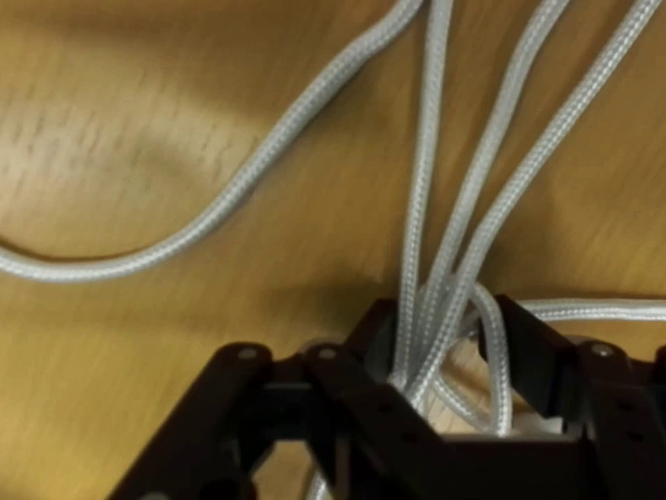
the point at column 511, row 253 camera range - 0.17 meters
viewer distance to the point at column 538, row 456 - 0.09 meters
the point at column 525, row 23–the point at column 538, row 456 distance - 0.12 meters
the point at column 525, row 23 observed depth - 0.15 meters
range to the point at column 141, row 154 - 0.14 meters
